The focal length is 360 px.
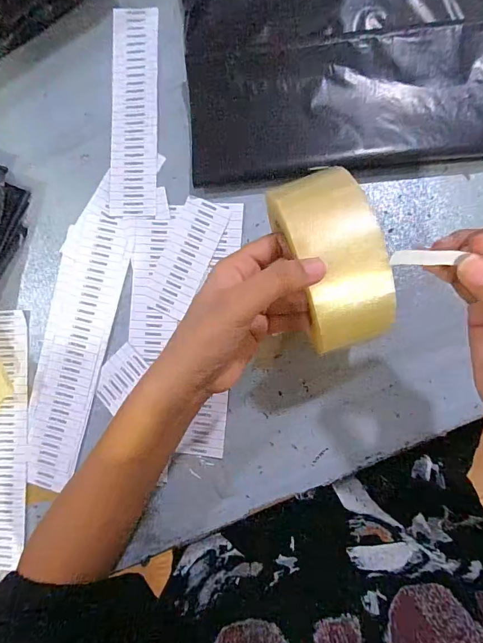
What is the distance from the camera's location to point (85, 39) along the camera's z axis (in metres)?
0.35

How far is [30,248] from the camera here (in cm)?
34.6

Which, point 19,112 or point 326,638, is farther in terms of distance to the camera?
point 19,112

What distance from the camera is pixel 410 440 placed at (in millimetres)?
309

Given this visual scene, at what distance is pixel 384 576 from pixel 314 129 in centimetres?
35.2

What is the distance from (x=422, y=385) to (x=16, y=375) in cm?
36.6

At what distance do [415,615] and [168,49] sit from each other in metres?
0.48

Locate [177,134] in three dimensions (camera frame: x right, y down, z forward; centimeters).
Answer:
(-5.9, -17.4, 34.1)

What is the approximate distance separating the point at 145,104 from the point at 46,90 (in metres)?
0.10

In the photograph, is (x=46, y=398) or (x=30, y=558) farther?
(x=46, y=398)

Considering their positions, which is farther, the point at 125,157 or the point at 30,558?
the point at 125,157

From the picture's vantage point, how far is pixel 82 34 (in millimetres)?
355

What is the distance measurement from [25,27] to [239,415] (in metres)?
0.41

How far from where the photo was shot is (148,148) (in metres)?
0.35

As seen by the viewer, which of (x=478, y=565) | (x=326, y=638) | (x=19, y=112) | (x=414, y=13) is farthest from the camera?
(x=19, y=112)

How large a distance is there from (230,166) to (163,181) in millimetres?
64

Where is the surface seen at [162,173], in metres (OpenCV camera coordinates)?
(-0.074, -0.139, 0.343)

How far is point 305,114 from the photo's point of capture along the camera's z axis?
322 millimetres

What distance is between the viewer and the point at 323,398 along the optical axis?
0.32 metres

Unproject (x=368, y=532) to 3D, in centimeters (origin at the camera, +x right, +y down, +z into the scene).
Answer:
(10.2, 16.9, 28.9)

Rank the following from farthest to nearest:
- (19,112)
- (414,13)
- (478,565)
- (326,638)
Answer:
(19,112), (414,13), (478,565), (326,638)

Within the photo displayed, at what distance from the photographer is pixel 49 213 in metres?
0.35

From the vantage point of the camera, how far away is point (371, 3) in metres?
0.32
